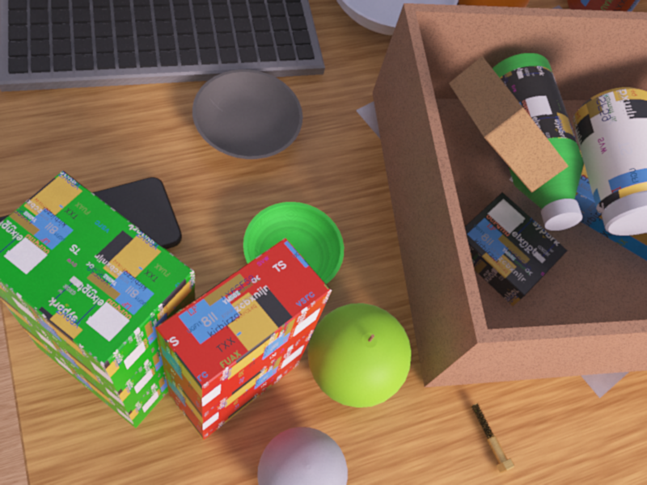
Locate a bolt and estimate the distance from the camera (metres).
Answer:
(492,441), 0.520 metres

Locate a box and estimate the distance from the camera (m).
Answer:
(92, 293), 0.354 m

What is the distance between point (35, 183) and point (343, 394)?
31.8cm

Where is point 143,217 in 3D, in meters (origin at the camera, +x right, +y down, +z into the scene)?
(-0.152, -0.021, 0.559)

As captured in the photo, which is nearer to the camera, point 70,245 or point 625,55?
point 70,245

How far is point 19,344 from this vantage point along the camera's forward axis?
50.5 cm

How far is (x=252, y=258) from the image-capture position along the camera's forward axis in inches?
21.76

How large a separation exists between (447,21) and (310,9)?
0.17 meters

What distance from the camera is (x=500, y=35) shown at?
0.60 m

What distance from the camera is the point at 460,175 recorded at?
63.7 centimetres

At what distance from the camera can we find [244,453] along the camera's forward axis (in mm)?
496

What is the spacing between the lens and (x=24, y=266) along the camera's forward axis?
354 millimetres

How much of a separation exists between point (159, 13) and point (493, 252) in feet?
1.29

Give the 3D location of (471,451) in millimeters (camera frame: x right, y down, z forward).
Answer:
(117, 166, 524)

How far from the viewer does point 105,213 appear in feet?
1.23

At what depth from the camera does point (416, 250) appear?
0.55 metres

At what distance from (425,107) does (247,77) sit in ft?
0.65

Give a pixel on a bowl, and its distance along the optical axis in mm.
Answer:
[301, 234], 580 mm

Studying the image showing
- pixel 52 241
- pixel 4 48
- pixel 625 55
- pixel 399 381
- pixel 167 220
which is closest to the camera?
pixel 52 241
